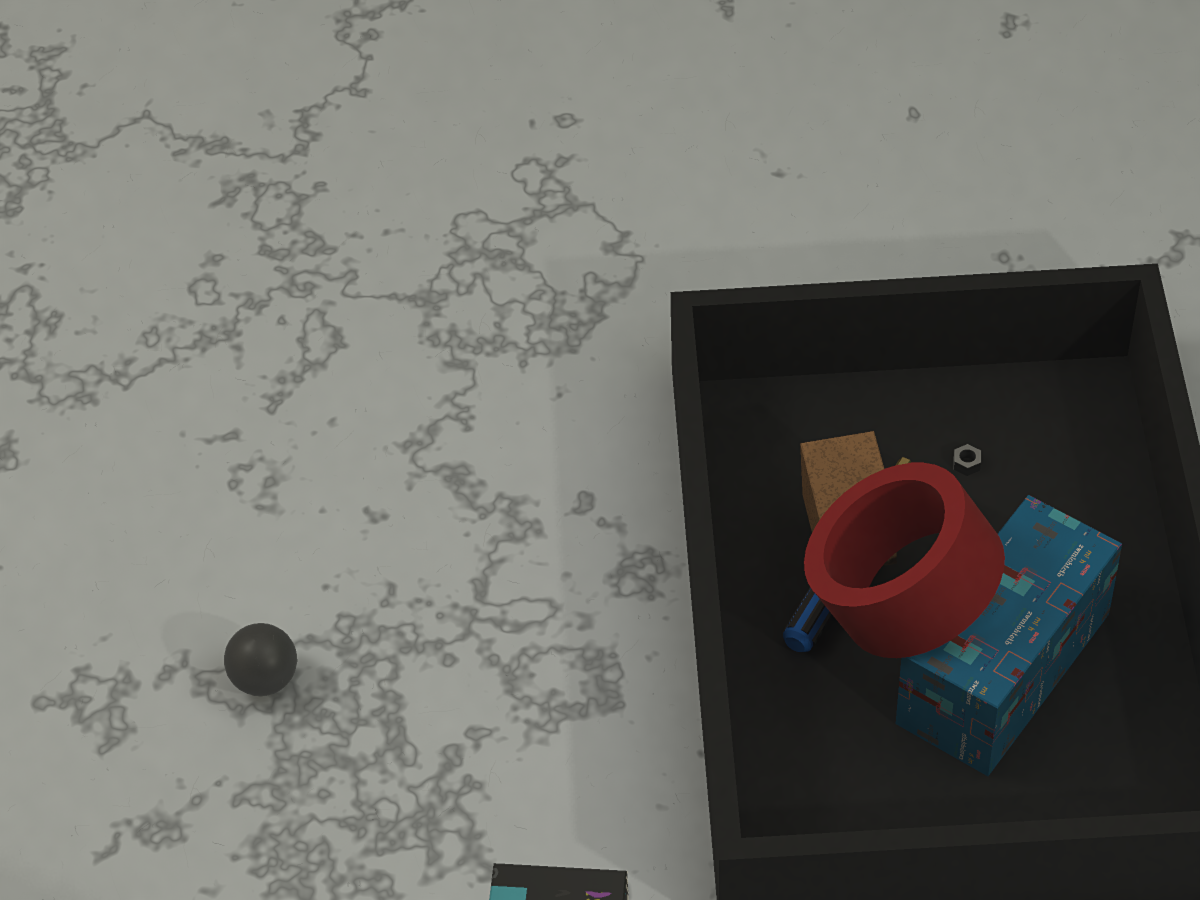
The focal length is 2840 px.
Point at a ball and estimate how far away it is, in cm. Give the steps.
Location: (260, 659)
Opposite edges: (224, 659), (296, 659)
Span in the image = 296 - 224 = 72 px
True span ~ 4.1 cm
Depth = focal length * true span / span in the image = 2840 * 4.1 / 72 = 161.7 cm
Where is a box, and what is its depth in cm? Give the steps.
Location: (1013, 639)
Opposite edges: (926, 741), (1087, 525)
Span in the image = sqrt((1087 - 926)**2 + (741 - 525)**2) = 269 px
True span ~ 15.4 cm
Depth = focal length * true span / span in the image = 2840 * 15.4 / 269 = 162.6 cm
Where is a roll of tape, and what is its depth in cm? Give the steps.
Location: (926, 589)
Opposite edges: (833, 614), (976, 507)
Span in the image = sqrt((976 - 833)**2 + (614 - 507)**2) = 179 px
True span ~ 9.8 cm
Depth = focal length * true span / span in the image = 2840 * 9.8 / 179 = 155.5 cm
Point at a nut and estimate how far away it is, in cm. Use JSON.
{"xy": [970, 454], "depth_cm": 174.0}
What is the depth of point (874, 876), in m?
1.513
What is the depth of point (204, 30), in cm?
200.8
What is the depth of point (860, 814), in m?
1.589
